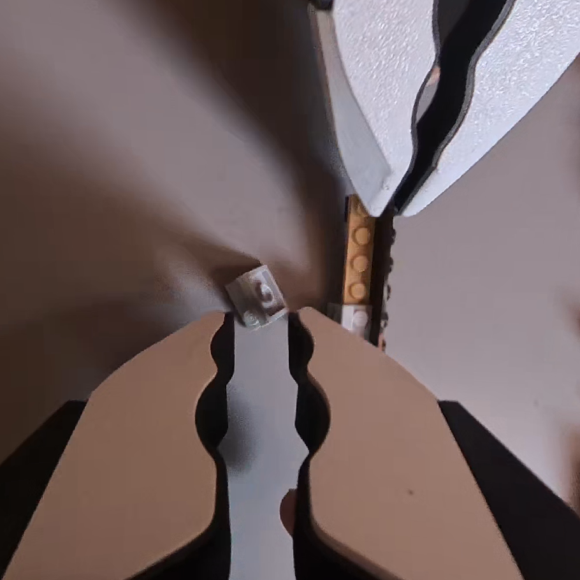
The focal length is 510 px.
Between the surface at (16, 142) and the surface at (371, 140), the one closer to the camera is the surface at (371, 140).
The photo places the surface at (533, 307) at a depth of 0.181 m.
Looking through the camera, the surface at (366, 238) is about 0.161 m away.
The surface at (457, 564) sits 0.064 m from the camera.
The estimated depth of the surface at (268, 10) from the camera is 0.171 m.
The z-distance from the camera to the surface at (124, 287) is 0.152 m.
